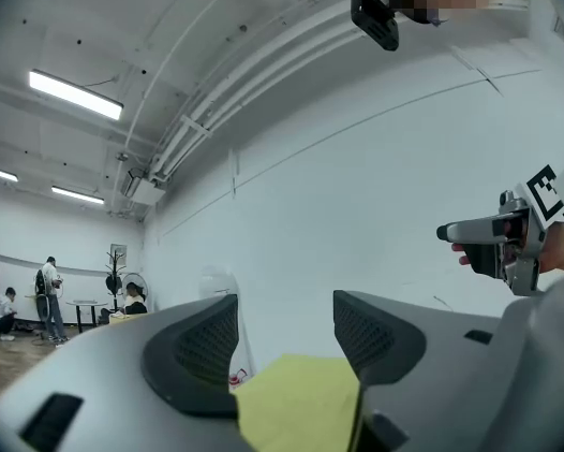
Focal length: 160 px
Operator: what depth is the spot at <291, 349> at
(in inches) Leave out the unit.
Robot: 40
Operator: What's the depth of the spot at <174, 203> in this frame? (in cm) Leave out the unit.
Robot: 269
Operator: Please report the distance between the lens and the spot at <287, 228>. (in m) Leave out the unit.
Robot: 1.20
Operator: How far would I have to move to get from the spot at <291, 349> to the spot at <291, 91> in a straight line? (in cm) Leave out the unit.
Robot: 240
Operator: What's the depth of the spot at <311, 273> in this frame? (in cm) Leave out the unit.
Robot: 104
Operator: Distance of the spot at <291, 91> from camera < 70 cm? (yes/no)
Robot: No
